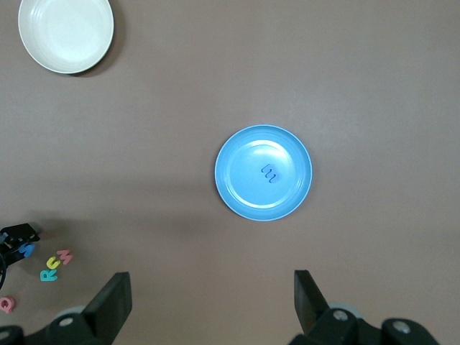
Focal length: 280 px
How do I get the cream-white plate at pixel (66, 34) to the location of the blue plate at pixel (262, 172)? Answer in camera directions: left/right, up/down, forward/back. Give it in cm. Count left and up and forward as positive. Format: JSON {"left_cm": -41.7, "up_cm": -29.6, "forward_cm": -0.1}
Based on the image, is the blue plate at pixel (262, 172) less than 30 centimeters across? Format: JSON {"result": true}
